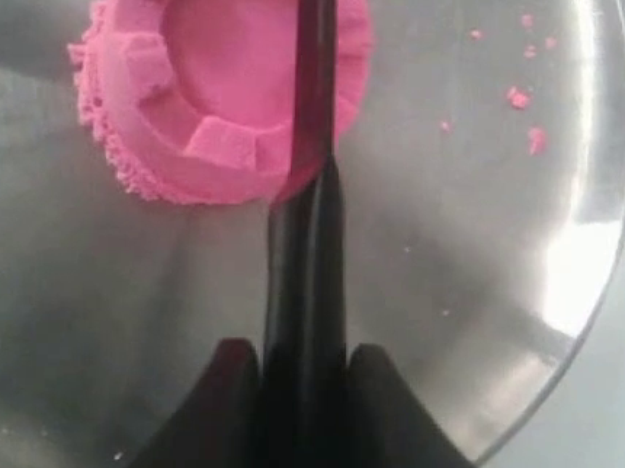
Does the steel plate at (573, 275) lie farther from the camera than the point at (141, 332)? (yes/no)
yes

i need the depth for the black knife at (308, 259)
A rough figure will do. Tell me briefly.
The depth is 5 inches.

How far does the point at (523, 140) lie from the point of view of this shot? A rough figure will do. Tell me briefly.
The depth is 9 inches.

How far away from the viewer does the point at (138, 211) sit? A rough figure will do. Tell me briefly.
The point at (138, 211) sits about 8 inches away.

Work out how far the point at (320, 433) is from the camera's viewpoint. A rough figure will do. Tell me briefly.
That's 4 inches.

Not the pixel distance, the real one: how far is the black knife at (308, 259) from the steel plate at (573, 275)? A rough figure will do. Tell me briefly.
Around 5 inches, point to point.

